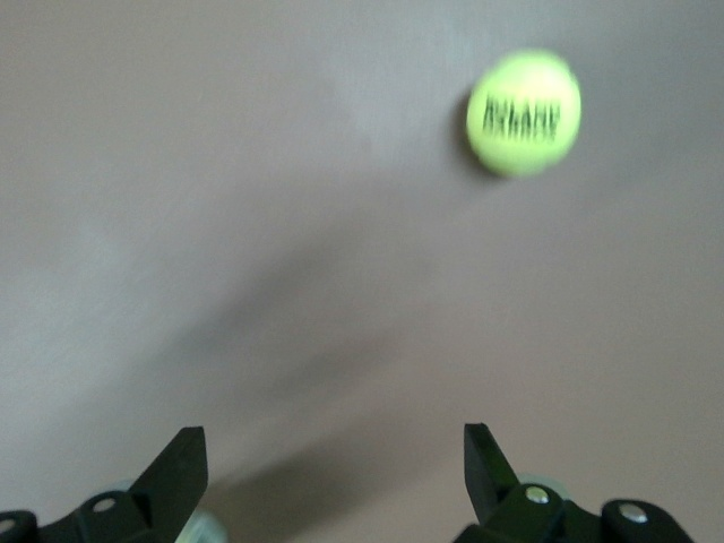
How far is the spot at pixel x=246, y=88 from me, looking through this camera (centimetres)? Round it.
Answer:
Its depth is about 29 cm.
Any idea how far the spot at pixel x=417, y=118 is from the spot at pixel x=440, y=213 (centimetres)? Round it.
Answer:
7 cm
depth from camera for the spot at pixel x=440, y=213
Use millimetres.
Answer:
The depth is 319 mm.
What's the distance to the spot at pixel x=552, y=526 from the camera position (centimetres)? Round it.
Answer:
The spot at pixel x=552, y=526 sits about 9 cm away.
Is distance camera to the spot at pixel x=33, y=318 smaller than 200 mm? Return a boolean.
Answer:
False
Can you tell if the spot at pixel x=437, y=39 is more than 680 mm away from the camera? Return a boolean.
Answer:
False
